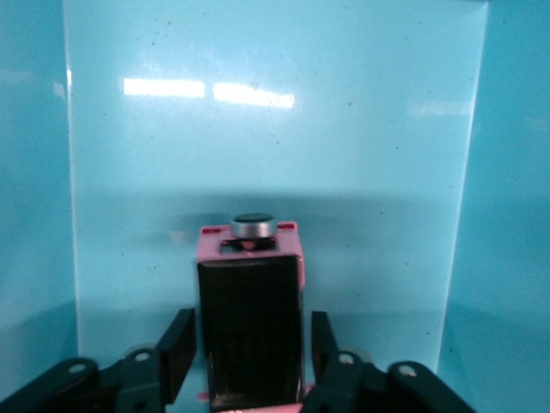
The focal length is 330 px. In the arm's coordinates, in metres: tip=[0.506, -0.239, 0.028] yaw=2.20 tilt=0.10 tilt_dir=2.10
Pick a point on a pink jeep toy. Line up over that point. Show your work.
Pink jeep toy: pixel (248, 328)
Going straight down, the gripper lands at: (255, 329)
Gap right in the picture ≈ -0.004 m
Gap up in the picture ≈ 0.015 m
Picture right, in the arm's axes = (cos(yaw), sin(yaw)) = (cos(2.20), sin(2.20)) = (-0.589, 0.808)
Picture up, in the arm's axes = (-sin(yaw), cos(yaw)) = (-0.808, -0.589)
Move = gap right * picture right + gap up * picture up = -0.004 * (-0.589, 0.808) + 0.015 * (-0.808, -0.589) = (-0.010, -0.012) m
New position = tip + move = (0.506, -0.239) + (-0.010, -0.012) = (0.496, -0.251) m
Distance to move = sqrt((-0.010)^2 + (-0.012)^2) = 0.016 m
Lined up already (within 0.02 m)? 0.016 < 0.02, so yes
